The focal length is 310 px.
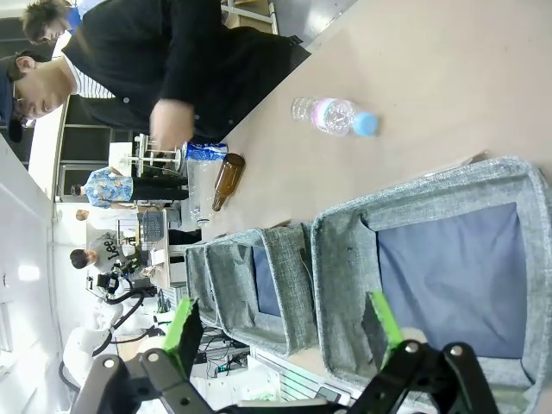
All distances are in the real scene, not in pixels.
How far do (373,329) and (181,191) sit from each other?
16.046 feet

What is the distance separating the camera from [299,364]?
570 mm

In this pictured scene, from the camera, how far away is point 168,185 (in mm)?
4586

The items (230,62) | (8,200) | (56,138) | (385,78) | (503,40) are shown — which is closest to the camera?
(503,40)

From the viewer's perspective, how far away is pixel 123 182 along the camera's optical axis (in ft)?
12.877

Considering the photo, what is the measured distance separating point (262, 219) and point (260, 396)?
0.606 m

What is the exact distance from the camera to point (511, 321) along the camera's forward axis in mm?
233

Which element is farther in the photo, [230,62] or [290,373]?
[290,373]

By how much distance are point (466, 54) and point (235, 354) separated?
2.602 metres

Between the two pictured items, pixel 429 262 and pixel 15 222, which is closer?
pixel 429 262

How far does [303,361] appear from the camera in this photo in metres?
0.559

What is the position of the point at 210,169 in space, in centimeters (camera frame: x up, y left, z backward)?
(14.5, 22.3, -103.7)

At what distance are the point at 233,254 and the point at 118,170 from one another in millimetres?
4326

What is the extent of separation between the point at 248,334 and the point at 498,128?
1.927 ft

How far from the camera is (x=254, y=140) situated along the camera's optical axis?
749mm

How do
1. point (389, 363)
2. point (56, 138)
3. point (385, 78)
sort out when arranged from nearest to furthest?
point (389, 363) → point (385, 78) → point (56, 138)

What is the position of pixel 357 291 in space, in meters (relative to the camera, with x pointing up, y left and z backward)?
(-0.112, -0.115, -0.420)

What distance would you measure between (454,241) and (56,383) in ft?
18.369

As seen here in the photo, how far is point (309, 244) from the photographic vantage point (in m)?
0.514

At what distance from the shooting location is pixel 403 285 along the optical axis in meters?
0.366

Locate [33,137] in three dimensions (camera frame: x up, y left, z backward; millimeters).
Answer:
(1347, 4397, -4271)

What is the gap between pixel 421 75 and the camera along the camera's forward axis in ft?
1.106
